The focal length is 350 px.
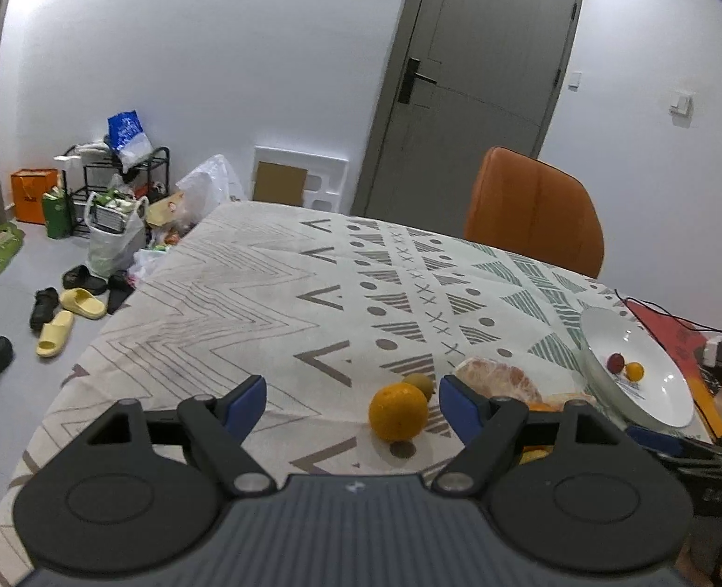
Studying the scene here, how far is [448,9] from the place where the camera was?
1167 mm

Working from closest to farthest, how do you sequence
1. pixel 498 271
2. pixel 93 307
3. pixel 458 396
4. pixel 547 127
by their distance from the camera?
pixel 458 396 < pixel 498 271 < pixel 93 307 < pixel 547 127

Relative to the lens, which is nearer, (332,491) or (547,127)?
(332,491)

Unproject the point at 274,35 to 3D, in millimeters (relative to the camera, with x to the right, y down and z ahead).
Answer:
(-386, -1177, 1221)

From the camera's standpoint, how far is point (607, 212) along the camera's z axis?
1085 millimetres

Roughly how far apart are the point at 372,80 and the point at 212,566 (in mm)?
1685

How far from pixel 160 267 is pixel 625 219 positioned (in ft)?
4.544

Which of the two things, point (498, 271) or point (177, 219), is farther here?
point (177, 219)

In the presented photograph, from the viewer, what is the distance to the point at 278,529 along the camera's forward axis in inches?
1.80

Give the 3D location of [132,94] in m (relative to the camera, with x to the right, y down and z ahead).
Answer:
(-1.164, -1.026, 1.272)

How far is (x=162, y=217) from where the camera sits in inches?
54.39

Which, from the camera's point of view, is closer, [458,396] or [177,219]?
[458,396]

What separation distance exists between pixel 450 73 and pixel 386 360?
1586mm

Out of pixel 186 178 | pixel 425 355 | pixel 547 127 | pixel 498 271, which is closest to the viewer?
pixel 425 355

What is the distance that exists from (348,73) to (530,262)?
1294 mm

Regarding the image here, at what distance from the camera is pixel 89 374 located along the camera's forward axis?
18.3cm

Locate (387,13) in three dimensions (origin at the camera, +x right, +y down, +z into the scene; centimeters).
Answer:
(12.6, -126.4, 118.8)

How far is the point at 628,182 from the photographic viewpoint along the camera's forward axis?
3.170 ft

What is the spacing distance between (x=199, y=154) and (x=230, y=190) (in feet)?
1.097

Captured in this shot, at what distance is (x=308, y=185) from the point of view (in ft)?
5.330

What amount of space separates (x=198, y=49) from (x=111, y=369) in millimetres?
1689

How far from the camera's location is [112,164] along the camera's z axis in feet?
4.307

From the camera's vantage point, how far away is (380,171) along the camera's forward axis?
5.327ft
